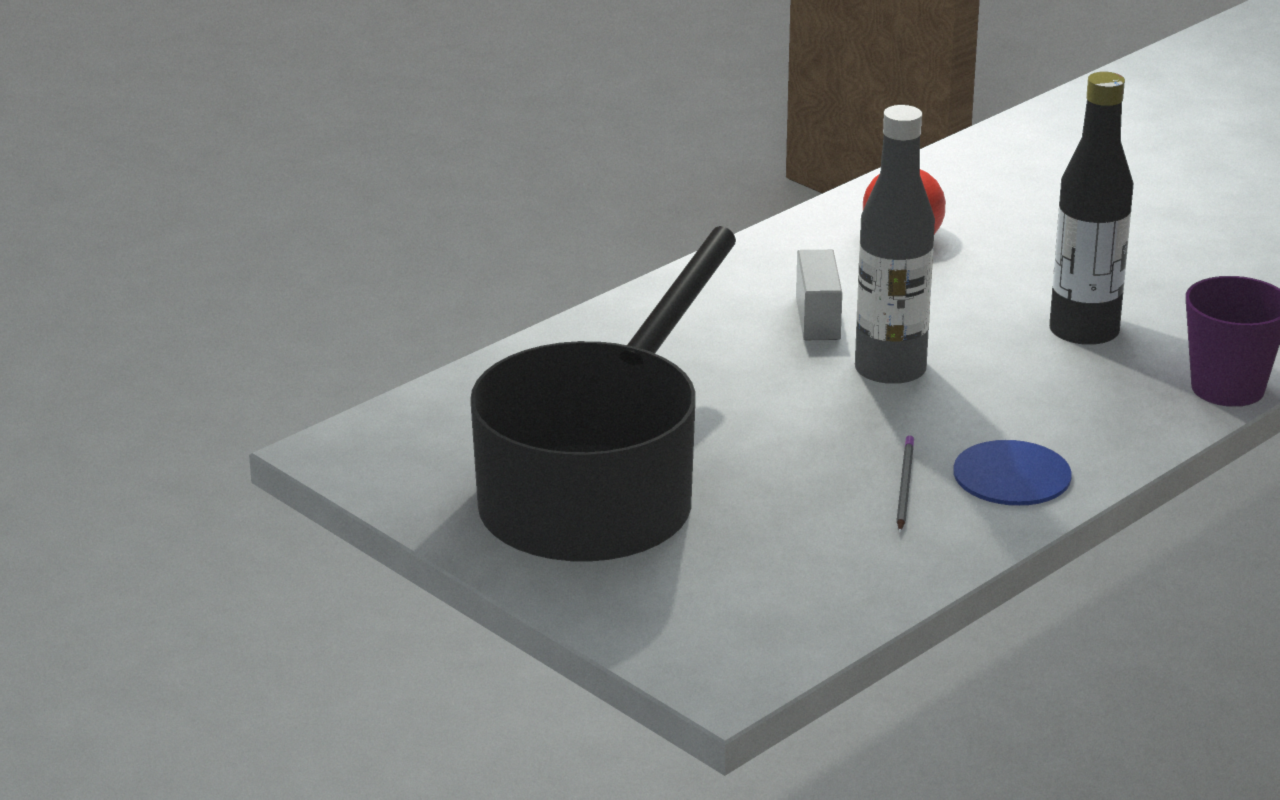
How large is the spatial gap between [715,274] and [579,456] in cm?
48.4

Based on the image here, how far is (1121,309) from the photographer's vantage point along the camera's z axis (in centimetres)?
238.3

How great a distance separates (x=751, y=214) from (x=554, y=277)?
34.4 centimetres

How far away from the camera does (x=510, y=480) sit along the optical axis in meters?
2.077

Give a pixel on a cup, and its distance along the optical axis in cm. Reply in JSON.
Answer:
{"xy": [1232, 338], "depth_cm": 224.4}

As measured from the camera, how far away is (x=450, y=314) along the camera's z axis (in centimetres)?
383.8

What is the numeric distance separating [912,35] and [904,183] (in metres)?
1.703

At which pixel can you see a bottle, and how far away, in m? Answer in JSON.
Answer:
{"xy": [1093, 223], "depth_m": 2.319}

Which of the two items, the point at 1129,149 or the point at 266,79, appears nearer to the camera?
the point at 1129,149

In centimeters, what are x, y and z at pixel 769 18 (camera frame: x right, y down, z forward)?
(21.9, -64.4, 474.0)

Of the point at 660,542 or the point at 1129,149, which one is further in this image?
the point at 1129,149

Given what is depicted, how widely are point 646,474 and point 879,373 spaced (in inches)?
12.78

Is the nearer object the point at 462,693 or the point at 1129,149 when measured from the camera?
the point at 1129,149

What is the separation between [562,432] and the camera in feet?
7.289

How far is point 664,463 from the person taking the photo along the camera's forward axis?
81.78 inches

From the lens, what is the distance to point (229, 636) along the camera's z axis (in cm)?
317.9

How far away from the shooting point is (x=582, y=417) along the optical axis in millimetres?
2218

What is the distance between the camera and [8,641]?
317.2 centimetres

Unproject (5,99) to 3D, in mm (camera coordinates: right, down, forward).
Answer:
(-1008, -477, 4460)
